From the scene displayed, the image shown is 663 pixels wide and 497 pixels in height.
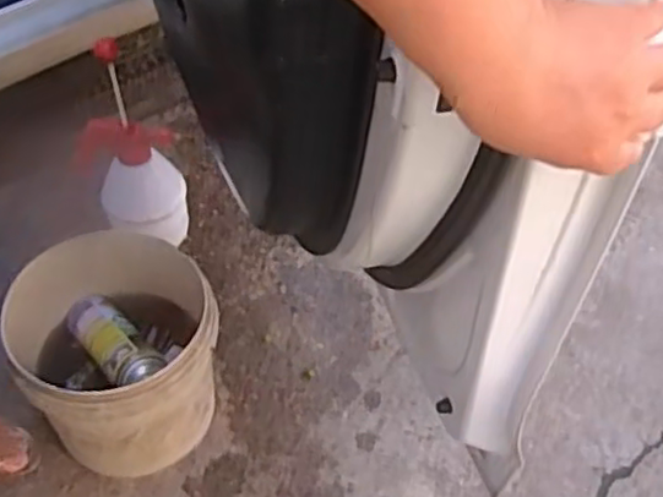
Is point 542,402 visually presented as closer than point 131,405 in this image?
No

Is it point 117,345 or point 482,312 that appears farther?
point 117,345

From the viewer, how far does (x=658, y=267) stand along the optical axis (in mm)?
1357

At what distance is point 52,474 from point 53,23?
2.234 feet

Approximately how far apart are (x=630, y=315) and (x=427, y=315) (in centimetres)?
65.5

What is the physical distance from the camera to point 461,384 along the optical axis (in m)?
0.722

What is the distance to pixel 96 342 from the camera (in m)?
1.060

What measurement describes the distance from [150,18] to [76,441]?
0.706 metres

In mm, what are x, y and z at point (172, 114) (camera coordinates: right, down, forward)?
(-312, -263, 1602)

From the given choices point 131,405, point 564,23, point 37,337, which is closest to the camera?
point 564,23

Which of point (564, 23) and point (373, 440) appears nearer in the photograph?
point (564, 23)

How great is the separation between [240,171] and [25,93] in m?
0.851

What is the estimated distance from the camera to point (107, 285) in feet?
3.570

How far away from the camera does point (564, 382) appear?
1.216 m

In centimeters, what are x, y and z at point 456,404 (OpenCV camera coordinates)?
(11.0, 13.8, 72.7)

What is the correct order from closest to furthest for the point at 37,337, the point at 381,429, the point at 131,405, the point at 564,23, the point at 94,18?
the point at 564,23, the point at 131,405, the point at 37,337, the point at 381,429, the point at 94,18

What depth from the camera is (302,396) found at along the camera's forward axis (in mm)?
1227

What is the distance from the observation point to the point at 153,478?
44.07 inches

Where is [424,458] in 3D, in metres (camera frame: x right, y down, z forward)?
(0.131, 0.295, 1.157)

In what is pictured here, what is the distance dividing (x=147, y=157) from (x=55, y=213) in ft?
1.092

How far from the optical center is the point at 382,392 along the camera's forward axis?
121.7cm

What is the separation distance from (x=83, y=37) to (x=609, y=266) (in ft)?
3.047

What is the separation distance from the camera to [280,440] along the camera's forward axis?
114.6cm
